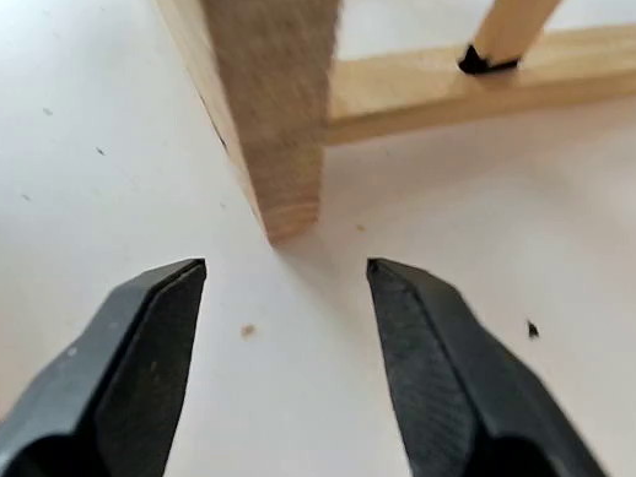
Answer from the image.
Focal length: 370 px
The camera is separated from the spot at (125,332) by 6 centimeters.
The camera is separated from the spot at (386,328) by 9 centimeters.
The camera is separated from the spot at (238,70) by 7 centimeters.
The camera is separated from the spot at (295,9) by 6 centimeters.
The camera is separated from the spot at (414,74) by 17 centimeters.
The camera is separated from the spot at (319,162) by 11 centimeters.
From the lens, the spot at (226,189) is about 17 centimeters away.
